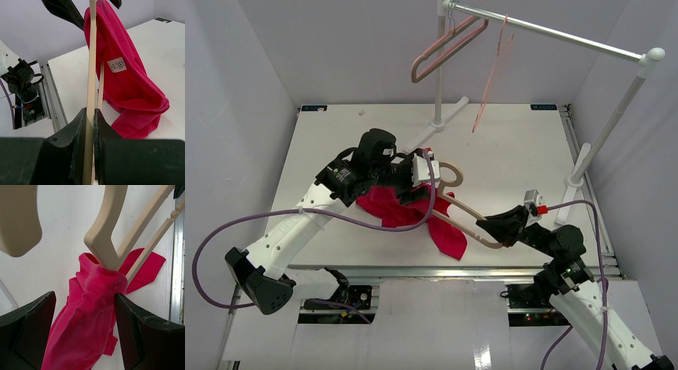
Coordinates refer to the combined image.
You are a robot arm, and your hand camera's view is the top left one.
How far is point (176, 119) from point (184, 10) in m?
0.637

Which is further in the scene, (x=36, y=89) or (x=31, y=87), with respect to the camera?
(x=36, y=89)

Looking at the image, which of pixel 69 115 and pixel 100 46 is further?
pixel 69 115

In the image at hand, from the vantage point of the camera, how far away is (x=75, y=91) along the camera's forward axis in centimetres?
54.7

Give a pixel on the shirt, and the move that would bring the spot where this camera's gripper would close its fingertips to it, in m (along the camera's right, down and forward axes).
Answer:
[128, 84], offset (0.062, -0.032, 0.105)

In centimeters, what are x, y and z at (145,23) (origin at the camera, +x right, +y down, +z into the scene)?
(30.8, -39.7, 85.9)

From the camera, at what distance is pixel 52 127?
442mm

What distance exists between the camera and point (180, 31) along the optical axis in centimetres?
69.1

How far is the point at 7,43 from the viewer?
28.14 inches

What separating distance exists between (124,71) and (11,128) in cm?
42.6

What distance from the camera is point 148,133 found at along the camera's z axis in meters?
0.346

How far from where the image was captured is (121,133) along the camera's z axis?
1.120 ft

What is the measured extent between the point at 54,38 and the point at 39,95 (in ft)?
1.176

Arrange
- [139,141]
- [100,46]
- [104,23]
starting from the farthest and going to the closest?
[100,46]
[104,23]
[139,141]

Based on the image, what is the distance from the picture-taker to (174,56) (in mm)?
560

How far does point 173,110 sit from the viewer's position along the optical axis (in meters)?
0.386

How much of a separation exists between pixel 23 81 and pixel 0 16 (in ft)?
1.252

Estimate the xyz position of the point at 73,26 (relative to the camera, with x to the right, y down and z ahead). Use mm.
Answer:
(-95, -341, 779)
